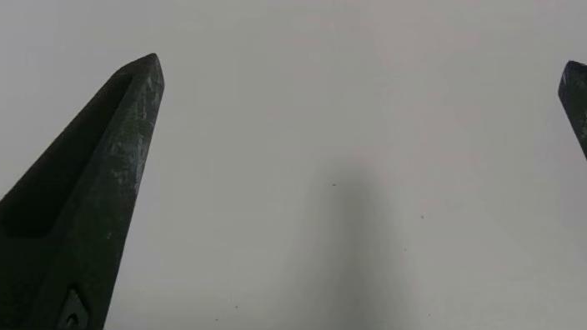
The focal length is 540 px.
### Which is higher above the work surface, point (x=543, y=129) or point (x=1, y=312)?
It's point (x=1, y=312).

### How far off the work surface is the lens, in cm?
It's 17 cm up.

